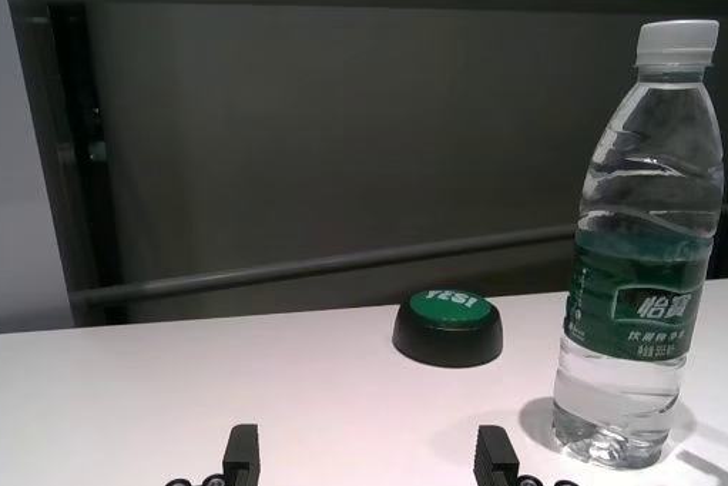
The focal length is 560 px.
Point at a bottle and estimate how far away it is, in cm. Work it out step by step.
Position in the image: (651, 197)
Opposite edges: (598, 464), (687, 19)
Size in the image = √((687 − 598)² + (464 − 19)²) = 454 px
Actual size ≈ 22.2 cm
Distance = focal length × actual size ÷ size in the image = 560 × 22.2 ÷ 454 = 27.4 cm
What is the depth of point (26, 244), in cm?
46.6
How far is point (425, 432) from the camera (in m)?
0.336
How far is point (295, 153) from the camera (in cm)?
87.7
